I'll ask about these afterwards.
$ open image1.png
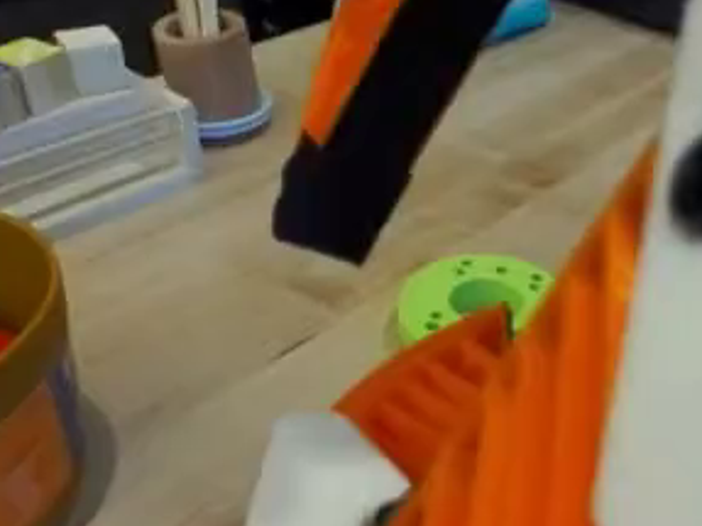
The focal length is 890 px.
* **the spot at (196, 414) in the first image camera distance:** 411 millimeters
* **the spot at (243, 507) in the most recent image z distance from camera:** 365 millimeters
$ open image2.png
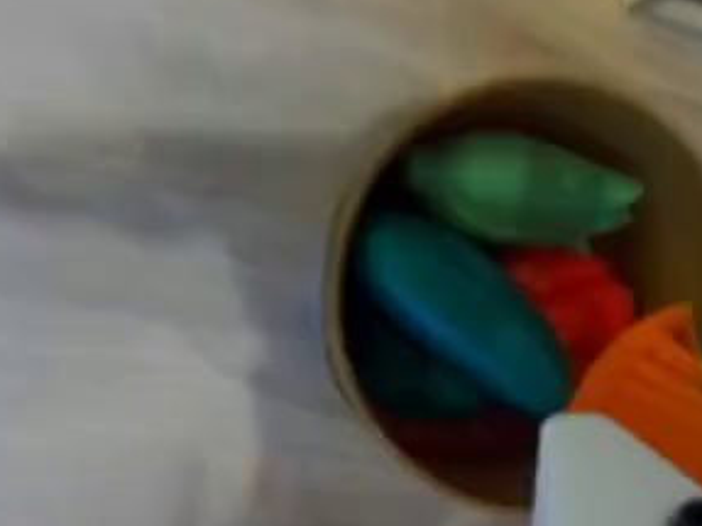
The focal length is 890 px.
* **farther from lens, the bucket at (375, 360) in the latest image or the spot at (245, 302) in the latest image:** the spot at (245, 302) in the latest image
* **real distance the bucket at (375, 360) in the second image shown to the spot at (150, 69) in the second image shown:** 139 millimeters
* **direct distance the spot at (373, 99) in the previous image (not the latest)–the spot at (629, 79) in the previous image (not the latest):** 577 millimeters
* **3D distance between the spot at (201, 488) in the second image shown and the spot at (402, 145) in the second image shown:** 149 millimeters
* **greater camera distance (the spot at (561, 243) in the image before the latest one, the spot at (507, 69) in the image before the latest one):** the spot at (507, 69) in the image before the latest one
